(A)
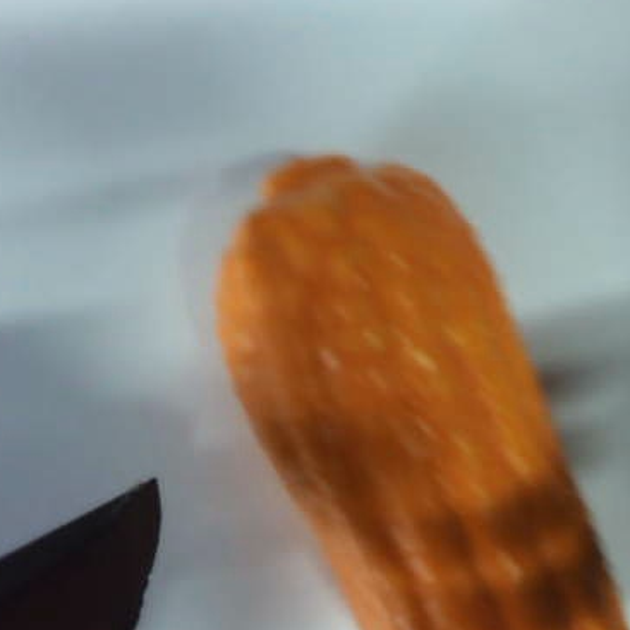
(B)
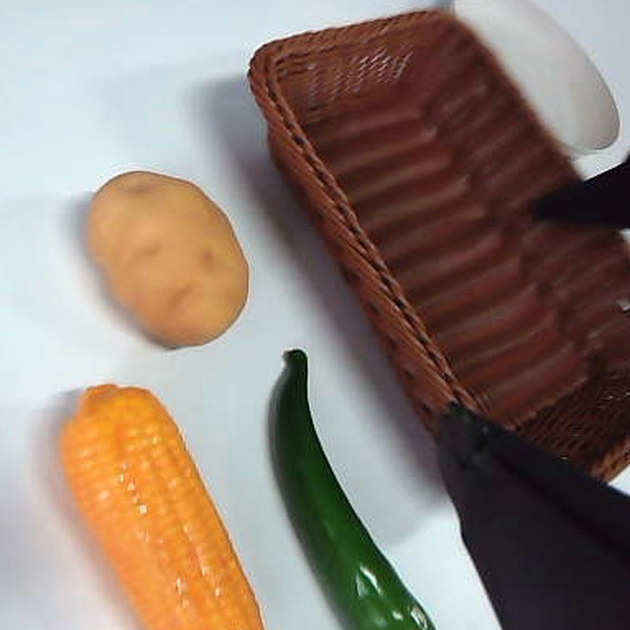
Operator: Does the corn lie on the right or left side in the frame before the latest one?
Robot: Right.
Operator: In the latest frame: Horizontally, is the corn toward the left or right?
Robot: Left.
